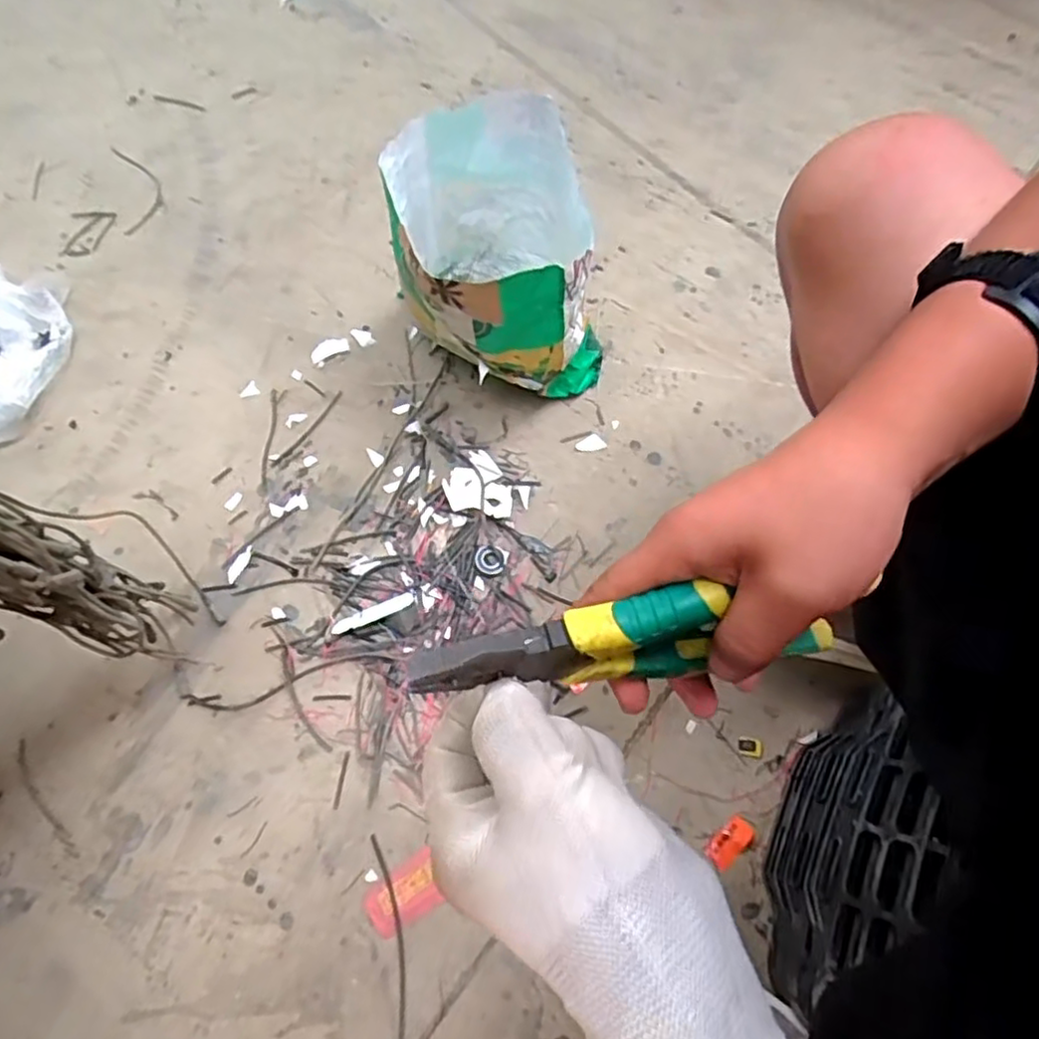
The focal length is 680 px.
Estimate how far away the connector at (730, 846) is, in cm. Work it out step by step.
Edge pixels: (711, 862), (751, 824)
Actual size ≈ 5.4 cm
Size in pixels = √((751 - 711)² + (862 - 824)²) = 55 px
Depth = focal length × actual size / size in pixels = 680 × 5.4 / 55 = 66.8 cm
